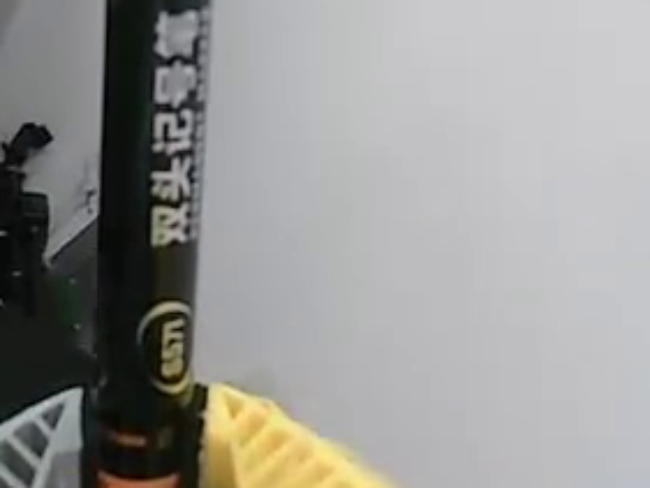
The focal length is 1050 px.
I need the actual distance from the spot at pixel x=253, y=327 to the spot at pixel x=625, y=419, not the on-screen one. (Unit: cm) 40.7 cm
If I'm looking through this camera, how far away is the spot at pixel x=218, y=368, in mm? 1115 mm
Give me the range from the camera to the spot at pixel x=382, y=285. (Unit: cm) 101.7 cm
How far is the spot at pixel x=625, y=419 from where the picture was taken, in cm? 82.4 cm
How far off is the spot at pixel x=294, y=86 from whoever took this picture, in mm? 1217 mm
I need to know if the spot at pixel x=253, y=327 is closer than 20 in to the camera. no
